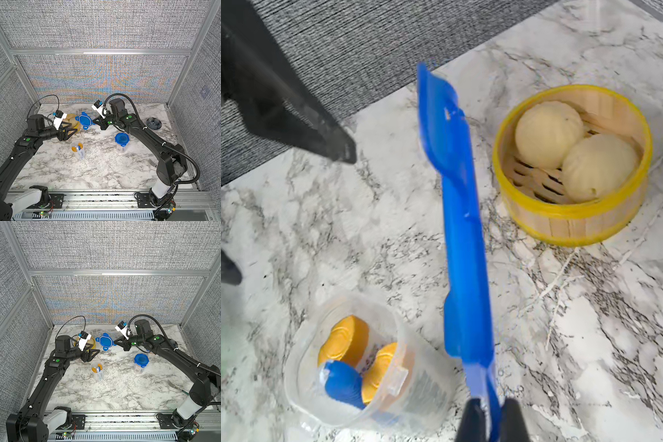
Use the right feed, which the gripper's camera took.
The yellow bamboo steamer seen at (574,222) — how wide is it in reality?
0.158 m
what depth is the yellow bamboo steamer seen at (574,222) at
0.364 m
